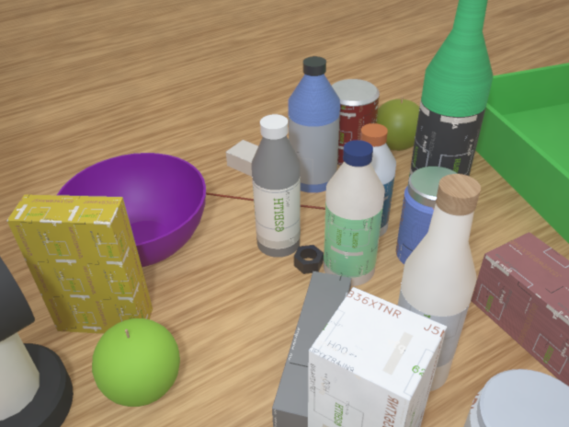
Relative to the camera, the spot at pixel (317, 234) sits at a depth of 72.9 centimeters.
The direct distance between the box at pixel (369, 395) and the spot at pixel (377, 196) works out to 27.0 centimeters.
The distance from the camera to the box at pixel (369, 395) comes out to 35.6 centimeters.
